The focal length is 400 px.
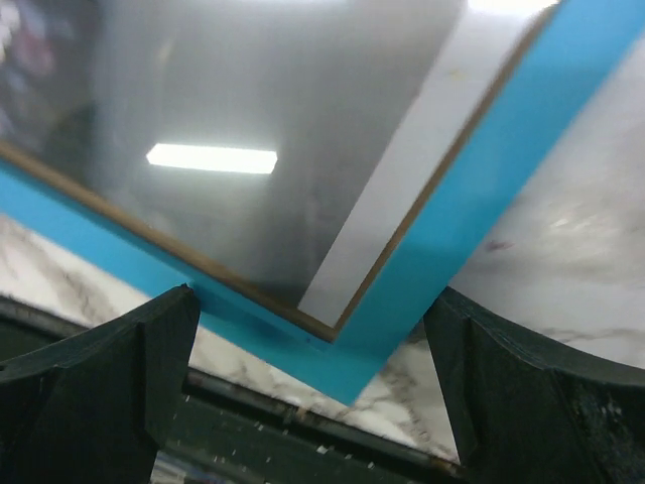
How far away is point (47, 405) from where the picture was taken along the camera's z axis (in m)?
0.069

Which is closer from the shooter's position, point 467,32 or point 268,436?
point 467,32

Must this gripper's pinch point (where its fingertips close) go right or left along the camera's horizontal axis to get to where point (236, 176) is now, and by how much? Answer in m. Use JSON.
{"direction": "left", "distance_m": 0.029}

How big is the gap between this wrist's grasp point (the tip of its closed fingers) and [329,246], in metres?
0.021

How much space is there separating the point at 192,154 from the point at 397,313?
100mm

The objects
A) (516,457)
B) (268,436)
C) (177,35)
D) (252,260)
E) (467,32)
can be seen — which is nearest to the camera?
(516,457)

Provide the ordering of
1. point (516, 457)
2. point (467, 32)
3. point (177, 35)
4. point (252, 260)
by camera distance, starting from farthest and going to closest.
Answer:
point (252, 260) > point (177, 35) > point (467, 32) > point (516, 457)

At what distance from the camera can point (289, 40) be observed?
0.130 m

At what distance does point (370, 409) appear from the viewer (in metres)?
0.181

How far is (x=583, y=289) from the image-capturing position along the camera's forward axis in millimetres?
133

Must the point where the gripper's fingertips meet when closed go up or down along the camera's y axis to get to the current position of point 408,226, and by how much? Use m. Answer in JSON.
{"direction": "up", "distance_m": 0.026}

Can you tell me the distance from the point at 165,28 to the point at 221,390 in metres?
0.170

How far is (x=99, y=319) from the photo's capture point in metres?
0.214

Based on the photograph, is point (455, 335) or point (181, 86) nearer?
point (455, 335)

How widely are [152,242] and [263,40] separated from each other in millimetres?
95

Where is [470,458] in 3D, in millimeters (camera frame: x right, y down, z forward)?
(38, 57, 104)

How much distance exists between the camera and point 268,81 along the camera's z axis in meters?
0.137

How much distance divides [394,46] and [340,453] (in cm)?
18.7

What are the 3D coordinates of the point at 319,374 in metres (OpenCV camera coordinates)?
(-0.002, 0.052, 0.158)

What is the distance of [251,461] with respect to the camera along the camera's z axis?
22.3 cm

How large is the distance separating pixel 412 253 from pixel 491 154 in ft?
0.125

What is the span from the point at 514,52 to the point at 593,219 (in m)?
0.057

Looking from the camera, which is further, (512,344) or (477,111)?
(477,111)

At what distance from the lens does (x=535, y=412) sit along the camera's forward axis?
7.1 cm

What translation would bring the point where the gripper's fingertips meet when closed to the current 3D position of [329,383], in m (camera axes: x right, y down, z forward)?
(0.008, 0.036, 0.010)

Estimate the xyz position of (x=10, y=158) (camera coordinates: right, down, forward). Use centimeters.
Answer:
(-14.5, -3.9, 18.1)

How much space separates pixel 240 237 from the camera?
0.543 ft
